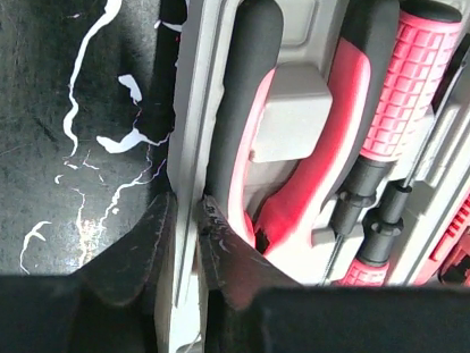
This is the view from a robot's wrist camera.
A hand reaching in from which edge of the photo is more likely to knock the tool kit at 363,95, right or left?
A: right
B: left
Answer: A: right
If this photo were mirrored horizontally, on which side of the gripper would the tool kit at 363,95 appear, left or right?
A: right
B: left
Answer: B: left
